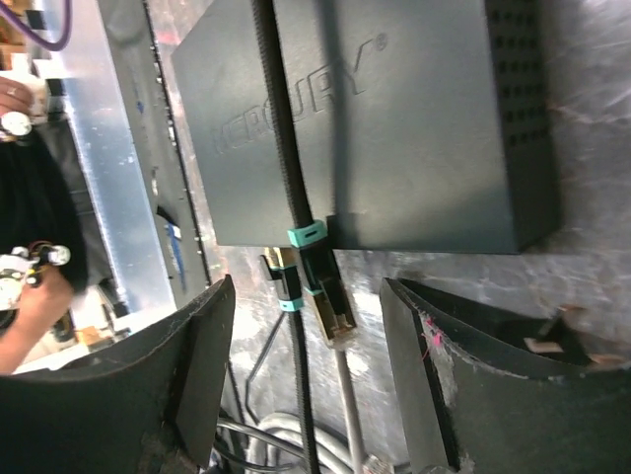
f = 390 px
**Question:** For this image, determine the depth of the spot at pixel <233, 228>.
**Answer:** 0.193 meters

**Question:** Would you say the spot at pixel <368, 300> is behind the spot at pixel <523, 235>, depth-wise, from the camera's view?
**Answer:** yes

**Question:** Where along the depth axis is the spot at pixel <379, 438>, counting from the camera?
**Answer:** 0.188 meters

